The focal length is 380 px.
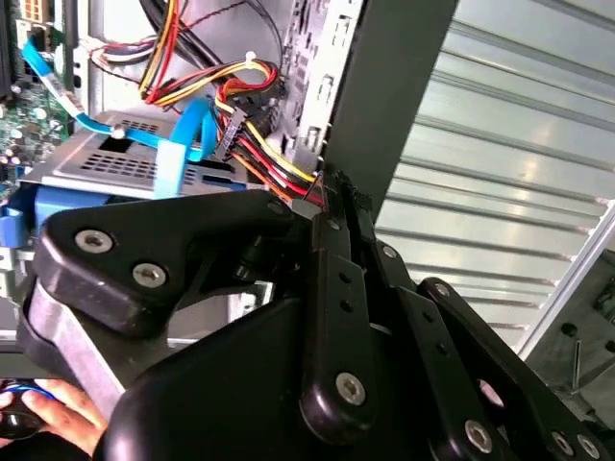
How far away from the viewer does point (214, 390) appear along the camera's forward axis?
0.060 m

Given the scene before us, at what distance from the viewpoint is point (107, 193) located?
0.607 ft

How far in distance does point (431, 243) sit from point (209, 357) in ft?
1.308

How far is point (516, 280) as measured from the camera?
48.8cm

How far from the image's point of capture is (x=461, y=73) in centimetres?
34.0

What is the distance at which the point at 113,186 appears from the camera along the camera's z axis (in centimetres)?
18.4

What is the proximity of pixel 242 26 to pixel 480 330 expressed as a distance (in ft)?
0.882

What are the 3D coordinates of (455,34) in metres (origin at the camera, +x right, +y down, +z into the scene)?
(0.128, -0.167, 0.323)

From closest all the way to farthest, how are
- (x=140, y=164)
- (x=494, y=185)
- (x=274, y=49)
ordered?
(x=140, y=164) → (x=274, y=49) → (x=494, y=185)

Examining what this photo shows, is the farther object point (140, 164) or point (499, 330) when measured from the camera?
point (499, 330)

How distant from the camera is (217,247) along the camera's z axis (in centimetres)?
9.9

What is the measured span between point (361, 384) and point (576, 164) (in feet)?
1.514

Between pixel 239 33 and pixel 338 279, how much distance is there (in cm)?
25.6

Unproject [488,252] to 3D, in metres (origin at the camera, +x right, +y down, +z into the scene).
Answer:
(0.219, 0.028, 0.453)

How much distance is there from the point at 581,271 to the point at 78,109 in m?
0.584

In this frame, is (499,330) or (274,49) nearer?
(274,49)

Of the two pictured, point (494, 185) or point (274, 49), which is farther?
point (494, 185)

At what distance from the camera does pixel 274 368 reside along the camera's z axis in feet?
0.229

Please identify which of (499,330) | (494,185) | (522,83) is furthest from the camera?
(499,330)

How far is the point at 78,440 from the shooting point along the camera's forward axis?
1.271ft

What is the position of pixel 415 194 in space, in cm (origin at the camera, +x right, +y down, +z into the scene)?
(11.4, -3.5, 39.4)

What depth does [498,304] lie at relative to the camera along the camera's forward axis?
50.3cm

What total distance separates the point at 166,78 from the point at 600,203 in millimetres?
491
